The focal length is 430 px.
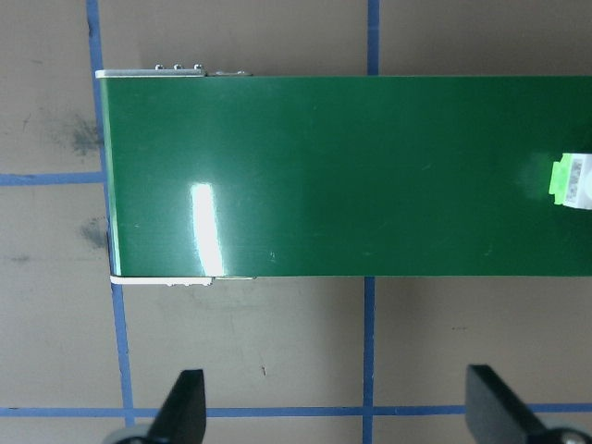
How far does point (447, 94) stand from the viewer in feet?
1.02

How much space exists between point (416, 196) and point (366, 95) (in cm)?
8.4

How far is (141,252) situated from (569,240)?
1.077 ft

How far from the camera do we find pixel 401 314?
41.0 centimetres

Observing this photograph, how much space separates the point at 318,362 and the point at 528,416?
1.059 feet

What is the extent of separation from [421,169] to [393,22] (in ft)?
0.46

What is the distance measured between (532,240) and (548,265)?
2.4cm

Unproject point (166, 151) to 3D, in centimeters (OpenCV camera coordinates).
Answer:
(-10.1, -5.1, 32.0)

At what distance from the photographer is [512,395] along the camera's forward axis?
0.12 metres

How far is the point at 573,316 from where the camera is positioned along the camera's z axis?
40.9cm

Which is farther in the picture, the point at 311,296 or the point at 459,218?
the point at 311,296

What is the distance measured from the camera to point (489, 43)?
14.54 inches

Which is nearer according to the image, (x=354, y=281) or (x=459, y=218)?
(x=459, y=218)

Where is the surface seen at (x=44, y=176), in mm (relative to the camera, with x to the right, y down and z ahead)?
(-236, -40, 393)

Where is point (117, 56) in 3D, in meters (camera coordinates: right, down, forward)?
(-0.161, -0.143, 0.376)

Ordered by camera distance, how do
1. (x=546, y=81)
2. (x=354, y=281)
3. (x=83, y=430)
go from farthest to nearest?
(x=83, y=430)
(x=354, y=281)
(x=546, y=81)

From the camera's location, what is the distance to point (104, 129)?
0.32 metres

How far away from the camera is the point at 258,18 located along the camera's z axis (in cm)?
36.9

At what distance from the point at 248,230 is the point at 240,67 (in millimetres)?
150

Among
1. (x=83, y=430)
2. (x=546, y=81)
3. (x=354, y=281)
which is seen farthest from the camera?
(x=83, y=430)

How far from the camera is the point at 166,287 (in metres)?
0.41

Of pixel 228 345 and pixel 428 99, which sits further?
pixel 228 345

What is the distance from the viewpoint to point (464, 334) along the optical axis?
1.355 ft
